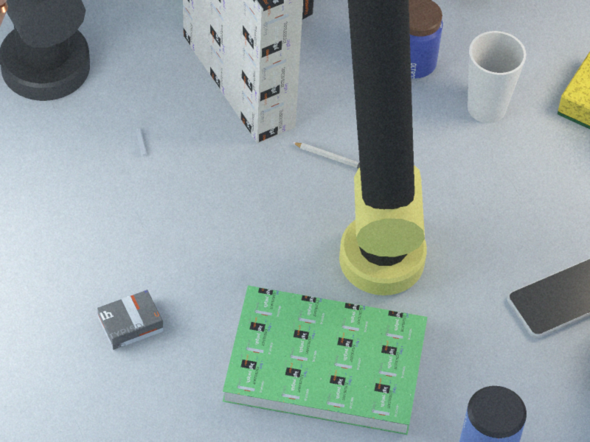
Guess how far the book located at (325, 359) is from the lens.

roughly 2.18 m

What's the depth of the spot at pixel (279, 350) in this frame?

roughly 2.18 m

Estimate the camera's range to the pencil located at (328, 155).

roughly 2.37 m

Is the box located at (130, 319) in excess of 4.2 m from the lens? True or false?

false

Measure the straight-line distance from the pencil located at (328, 155) to the spot at pixel (298, 128).

roughly 0.06 m

